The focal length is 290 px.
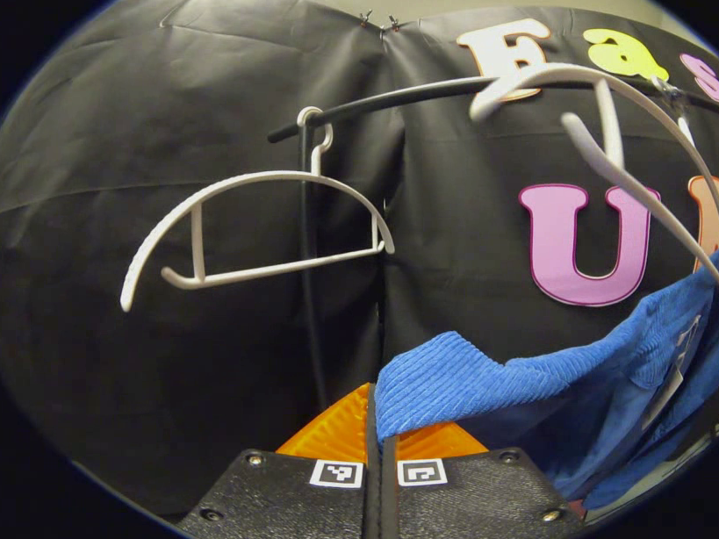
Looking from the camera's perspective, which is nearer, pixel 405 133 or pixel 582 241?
pixel 582 241

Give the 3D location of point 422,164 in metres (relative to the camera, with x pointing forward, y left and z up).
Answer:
(0.652, -0.157, 0.301)

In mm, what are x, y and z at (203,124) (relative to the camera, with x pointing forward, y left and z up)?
(317, 239, 239)

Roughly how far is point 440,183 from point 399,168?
0.12 m

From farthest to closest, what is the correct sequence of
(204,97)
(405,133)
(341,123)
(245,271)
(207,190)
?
(405,133)
(341,123)
(204,97)
(245,271)
(207,190)

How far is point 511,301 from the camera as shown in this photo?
0.54m

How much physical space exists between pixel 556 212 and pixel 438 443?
565mm

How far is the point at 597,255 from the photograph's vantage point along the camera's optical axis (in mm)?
414

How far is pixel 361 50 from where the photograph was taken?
574 millimetres

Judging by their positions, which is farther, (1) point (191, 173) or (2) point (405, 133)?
(2) point (405, 133)

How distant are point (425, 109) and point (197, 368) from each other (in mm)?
822

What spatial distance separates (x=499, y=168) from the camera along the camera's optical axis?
1.732 ft

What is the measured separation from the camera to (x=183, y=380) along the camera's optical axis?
335 mm

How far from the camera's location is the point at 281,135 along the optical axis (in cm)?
27.1

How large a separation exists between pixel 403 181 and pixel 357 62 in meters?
0.41

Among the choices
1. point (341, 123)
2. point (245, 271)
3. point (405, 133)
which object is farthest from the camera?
point (405, 133)

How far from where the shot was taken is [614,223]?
0.38 metres

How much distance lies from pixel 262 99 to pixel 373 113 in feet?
1.06

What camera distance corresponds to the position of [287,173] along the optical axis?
0.22 metres

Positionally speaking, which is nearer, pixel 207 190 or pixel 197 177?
pixel 207 190

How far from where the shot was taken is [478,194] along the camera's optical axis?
56.8 centimetres

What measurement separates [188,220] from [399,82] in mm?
747

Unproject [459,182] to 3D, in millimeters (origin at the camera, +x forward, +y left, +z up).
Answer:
(596, -232, 231)
